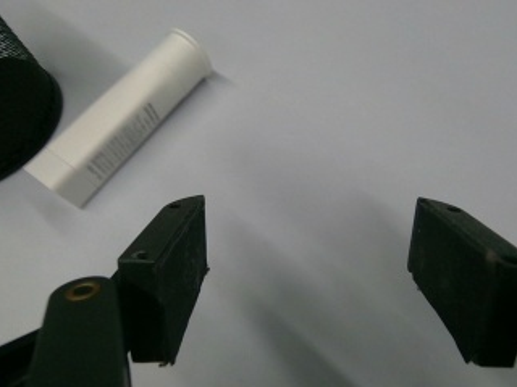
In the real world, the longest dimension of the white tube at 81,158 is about 3.4 inches.
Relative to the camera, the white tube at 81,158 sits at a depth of 5.4 inches.
